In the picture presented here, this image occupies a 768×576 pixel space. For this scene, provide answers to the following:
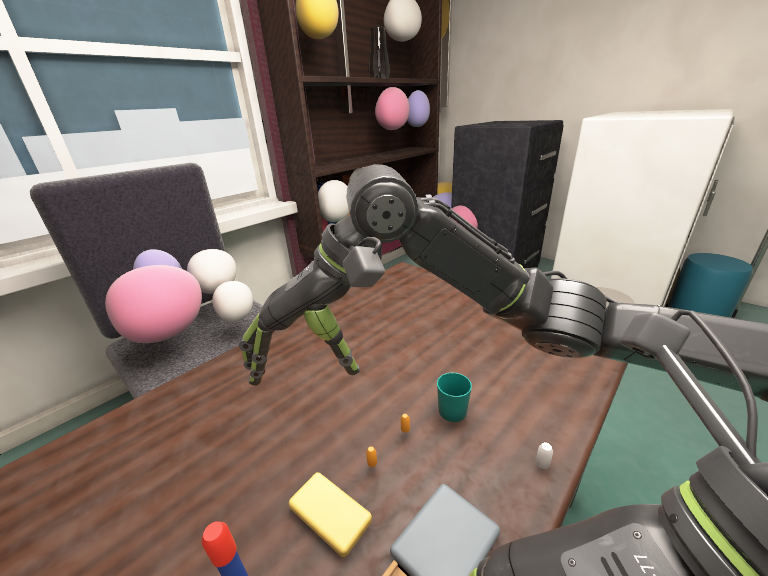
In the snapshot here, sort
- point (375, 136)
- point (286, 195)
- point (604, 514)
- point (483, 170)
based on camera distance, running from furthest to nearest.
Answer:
point (375, 136)
point (483, 170)
point (286, 195)
point (604, 514)

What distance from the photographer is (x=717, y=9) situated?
6.561 ft

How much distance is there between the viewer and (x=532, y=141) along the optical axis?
2.180 meters

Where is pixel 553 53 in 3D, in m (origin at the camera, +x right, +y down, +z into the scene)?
(1.273, -1.761, 2.593)

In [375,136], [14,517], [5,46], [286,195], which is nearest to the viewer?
[14,517]

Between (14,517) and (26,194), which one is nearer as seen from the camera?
(14,517)

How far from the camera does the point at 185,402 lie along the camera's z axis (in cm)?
80.6

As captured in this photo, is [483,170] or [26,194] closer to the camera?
[26,194]

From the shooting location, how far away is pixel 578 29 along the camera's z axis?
244.5cm

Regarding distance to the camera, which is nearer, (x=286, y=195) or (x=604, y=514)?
(x=604, y=514)

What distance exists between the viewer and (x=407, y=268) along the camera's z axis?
55.47 inches

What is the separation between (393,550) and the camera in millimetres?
503

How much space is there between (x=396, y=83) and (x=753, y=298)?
2.833m

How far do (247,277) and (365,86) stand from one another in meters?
1.563

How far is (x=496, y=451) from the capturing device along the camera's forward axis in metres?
0.656

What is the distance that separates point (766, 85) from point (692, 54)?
43.0cm

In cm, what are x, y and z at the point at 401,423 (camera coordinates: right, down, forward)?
(3.4, 26.5, 67.5)

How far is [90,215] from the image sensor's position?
1.224 metres

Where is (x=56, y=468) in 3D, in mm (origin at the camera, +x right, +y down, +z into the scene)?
(-633, 349, 668)

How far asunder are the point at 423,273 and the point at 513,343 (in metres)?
0.507

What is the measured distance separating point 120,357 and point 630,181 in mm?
2547

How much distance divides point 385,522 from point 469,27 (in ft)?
11.684

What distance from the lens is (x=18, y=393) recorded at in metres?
1.603
